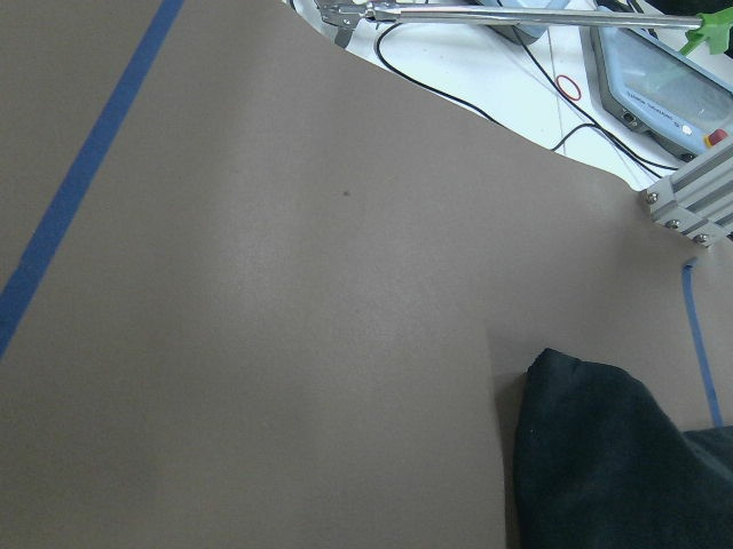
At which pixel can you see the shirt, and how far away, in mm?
(606,458), 288 mm

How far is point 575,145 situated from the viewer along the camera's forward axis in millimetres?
637

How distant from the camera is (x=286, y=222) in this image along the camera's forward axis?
26.8 centimetres

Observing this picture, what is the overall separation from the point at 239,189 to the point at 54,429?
0.438ft

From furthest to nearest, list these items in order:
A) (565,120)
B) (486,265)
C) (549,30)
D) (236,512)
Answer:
(549,30) > (565,120) > (486,265) > (236,512)

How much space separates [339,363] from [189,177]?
4.46 inches

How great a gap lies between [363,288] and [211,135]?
110mm

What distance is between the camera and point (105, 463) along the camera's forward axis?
0.614 feet

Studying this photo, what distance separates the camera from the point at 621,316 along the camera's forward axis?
1.160 feet

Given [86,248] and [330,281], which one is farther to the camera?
[330,281]

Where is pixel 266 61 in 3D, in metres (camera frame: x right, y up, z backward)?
(-0.059, 0.127, -0.313)

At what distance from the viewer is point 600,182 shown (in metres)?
0.412

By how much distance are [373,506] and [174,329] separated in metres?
0.111

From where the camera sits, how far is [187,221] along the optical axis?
24.3cm

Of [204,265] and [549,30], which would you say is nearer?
[204,265]

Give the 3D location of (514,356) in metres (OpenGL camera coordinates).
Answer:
(0.082, -0.044, -0.296)

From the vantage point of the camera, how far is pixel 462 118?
375 mm

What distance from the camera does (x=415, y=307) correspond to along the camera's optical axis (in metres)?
0.280
